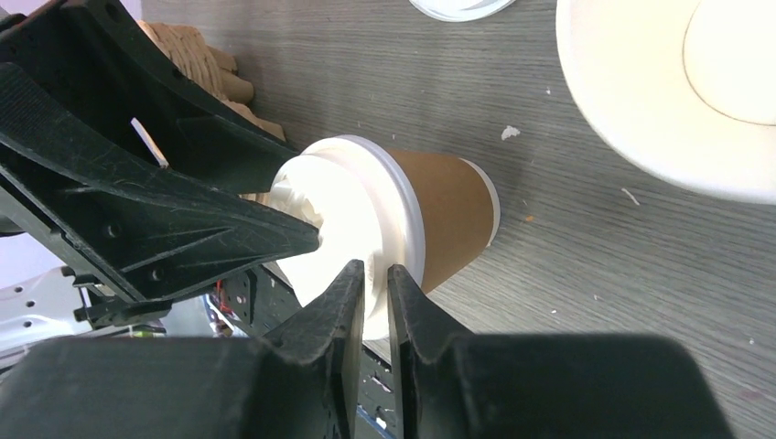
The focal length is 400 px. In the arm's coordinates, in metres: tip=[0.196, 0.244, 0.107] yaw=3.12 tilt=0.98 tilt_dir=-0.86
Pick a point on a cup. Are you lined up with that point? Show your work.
Cup: at (403, 208)
Where the gripper would land if lowered straight down: (455, 246)
Gap right in the image ≈ 0.005 m, ignoring height (the point only appears left of the landing spot because of the viewpoint)
Gap up in the image ≈ 0.024 m
Image right, in the arm's axes = (cos(yaw), sin(yaw)) = (cos(3.12), sin(3.12)) = (-1.000, 0.022)
Image up, in the arm's axes = (-sin(yaw), cos(yaw)) = (-0.022, -1.000)
Move = gap right × image right + gap up × image up = 0.005 × (-1.000, 0.022) + 0.024 × (-0.022, -1.000) = (-0.006, -0.024) m
Goal = tip + move = (0.196, 0.244) + (-0.006, -0.024) = (0.190, 0.220) m
Length of the move = √((-0.006)² + (-0.024)²) = 0.025 m
Lined up (within 0.02 m)? 0.025 ≥ 0.02, so no
